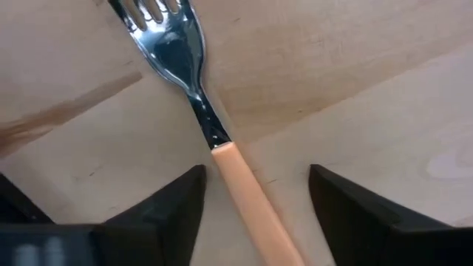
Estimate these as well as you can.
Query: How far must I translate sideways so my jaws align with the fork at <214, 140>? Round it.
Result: Roughly 0.02 meters to the left.
